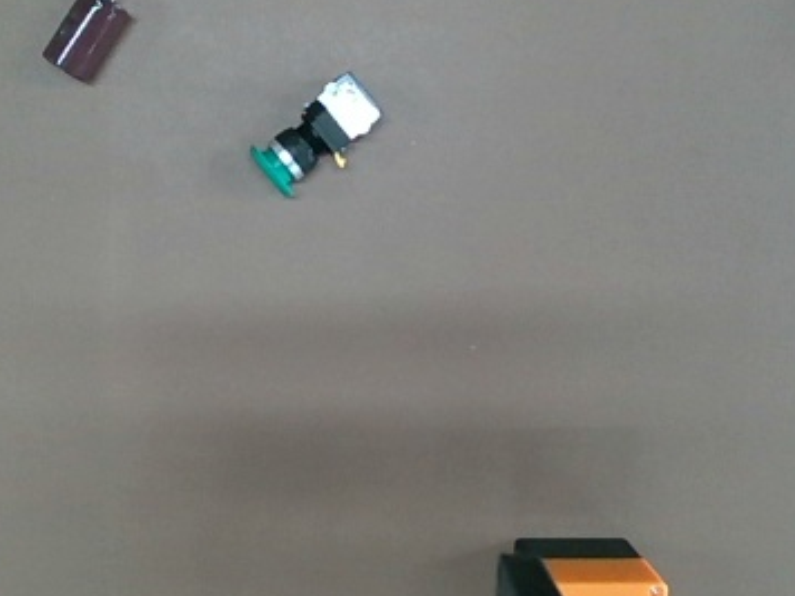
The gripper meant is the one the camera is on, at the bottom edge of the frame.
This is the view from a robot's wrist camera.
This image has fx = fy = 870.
How far forward of the tool tip is the green-capped button, along the tool axis? I need it in mm.
372 mm.
How far forward of the tool tip is the dark maroon cylinder, along the tool axis? I need it in mm.
375 mm.
need the TCP aimed at the green-capped button, camera frame up or down?
Up.
Would you need to slide right to line up with the green-capped button? Reply YES or NO.
YES.
Tell me which way, left or right, the TCP should go for the dark maroon cylinder.
Left.
